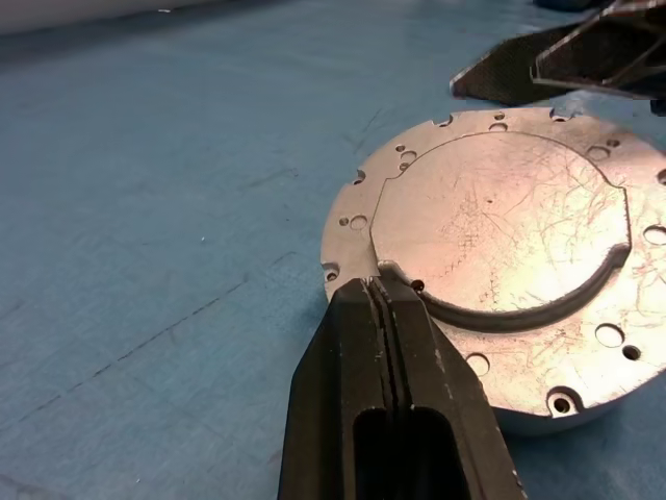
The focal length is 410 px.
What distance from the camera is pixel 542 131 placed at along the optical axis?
0.123 metres

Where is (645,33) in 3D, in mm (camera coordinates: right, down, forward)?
(82, -58, 105)

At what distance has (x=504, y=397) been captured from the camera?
0.085m

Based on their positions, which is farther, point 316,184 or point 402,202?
point 316,184

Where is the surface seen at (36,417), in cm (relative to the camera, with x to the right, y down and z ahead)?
(-8.2, 4.5, 11.2)

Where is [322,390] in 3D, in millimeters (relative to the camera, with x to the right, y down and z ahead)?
(-2, 22, 66)

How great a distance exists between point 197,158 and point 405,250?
15.5 cm

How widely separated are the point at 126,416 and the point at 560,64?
15.5 cm

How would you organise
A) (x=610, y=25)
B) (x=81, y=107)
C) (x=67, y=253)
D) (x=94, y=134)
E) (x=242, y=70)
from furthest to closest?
(x=242, y=70), (x=81, y=107), (x=94, y=134), (x=67, y=253), (x=610, y=25)

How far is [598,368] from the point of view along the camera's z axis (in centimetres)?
8.4

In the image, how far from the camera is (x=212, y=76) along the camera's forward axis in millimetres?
327

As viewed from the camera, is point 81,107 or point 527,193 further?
point 81,107

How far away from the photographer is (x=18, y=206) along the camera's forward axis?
7.38 inches

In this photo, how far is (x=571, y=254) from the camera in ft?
0.319

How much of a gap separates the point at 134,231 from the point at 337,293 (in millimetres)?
121

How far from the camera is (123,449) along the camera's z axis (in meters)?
0.105

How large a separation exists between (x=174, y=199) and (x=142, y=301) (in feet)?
0.212

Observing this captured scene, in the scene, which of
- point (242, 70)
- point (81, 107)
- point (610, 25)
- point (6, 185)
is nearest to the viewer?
point (610, 25)

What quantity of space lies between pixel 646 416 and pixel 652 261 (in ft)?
0.168

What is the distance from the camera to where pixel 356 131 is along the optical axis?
9.96 inches

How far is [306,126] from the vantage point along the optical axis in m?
0.257

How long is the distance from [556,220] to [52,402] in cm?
14.7

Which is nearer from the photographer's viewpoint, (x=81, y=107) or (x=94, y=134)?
(x=94, y=134)
